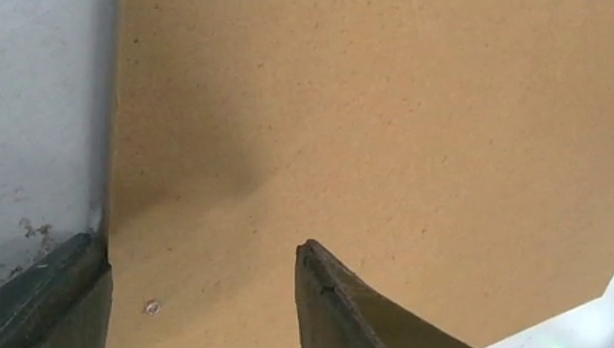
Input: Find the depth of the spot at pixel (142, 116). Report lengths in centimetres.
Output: Somewhere near 13.3 centimetres.
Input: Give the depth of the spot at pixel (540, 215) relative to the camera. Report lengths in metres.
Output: About 0.282 metres from the camera.
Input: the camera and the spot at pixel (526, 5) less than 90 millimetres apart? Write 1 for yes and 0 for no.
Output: 0
